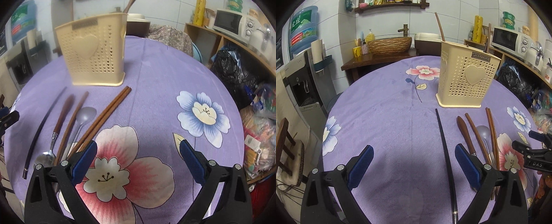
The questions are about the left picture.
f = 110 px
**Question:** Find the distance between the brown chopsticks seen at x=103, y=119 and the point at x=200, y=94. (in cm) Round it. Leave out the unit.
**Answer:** 23

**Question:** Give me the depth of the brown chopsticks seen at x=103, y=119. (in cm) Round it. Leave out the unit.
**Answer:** 17

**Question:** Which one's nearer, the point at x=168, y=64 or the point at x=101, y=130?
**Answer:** point at x=101, y=130

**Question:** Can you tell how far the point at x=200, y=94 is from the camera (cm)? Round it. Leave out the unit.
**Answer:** 23

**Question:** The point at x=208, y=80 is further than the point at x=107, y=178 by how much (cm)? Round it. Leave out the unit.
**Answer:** 16

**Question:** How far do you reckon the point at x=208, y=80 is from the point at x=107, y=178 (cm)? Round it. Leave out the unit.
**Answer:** 36

